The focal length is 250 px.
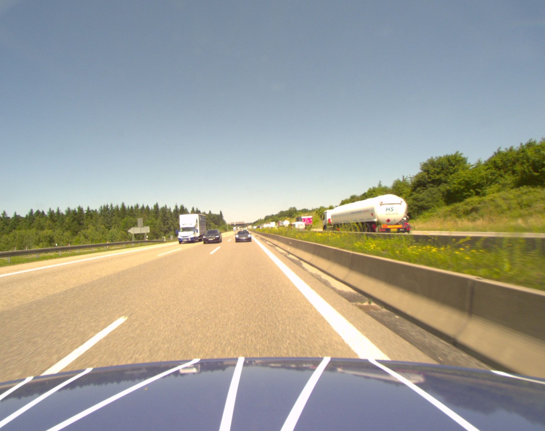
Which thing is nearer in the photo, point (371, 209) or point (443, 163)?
point (371, 209)

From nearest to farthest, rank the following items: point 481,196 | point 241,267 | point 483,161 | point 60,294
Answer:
point 60,294 < point 241,267 < point 481,196 < point 483,161

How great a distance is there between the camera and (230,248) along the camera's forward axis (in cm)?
2002

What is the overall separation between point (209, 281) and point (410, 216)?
58.3 feet

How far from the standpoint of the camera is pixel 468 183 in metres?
36.7

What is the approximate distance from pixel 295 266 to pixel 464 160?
143ft

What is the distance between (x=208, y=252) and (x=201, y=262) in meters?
5.71

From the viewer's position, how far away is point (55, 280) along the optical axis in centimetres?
814

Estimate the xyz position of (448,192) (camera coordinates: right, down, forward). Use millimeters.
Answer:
(25259, -3136, 41017)

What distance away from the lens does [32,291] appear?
21.5ft

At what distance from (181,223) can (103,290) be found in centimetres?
2615

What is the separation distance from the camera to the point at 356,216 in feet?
79.5

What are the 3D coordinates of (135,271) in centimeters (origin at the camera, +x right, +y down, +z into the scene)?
(-576, 236, 980)

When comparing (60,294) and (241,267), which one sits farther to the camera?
(241,267)

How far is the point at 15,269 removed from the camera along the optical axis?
1115 centimetres

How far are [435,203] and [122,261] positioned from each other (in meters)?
42.5

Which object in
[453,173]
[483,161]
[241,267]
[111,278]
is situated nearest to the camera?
[111,278]

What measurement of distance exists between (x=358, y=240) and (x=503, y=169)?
3699 centimetres

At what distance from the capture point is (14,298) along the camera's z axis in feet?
19.3

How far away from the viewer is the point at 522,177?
104ft

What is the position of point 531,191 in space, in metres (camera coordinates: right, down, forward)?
(25.49, -2.22, 29.06)

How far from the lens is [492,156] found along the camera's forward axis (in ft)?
125

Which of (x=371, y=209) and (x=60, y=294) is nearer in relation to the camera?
(x=60, y=294)
